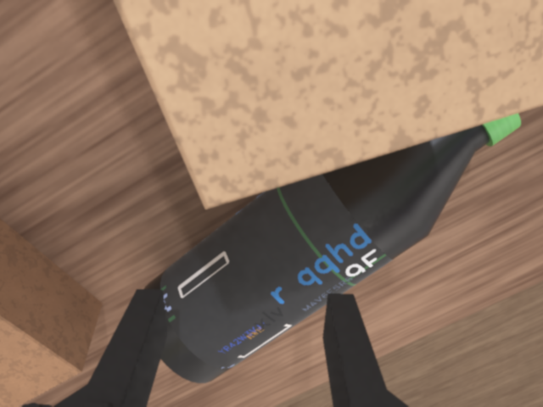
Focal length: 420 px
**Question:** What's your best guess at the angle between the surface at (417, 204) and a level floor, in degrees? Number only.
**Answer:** 26

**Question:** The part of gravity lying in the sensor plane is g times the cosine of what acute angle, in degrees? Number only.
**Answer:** 58

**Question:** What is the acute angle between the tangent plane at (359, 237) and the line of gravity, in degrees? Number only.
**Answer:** 77

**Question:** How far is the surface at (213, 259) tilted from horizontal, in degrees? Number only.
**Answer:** 70

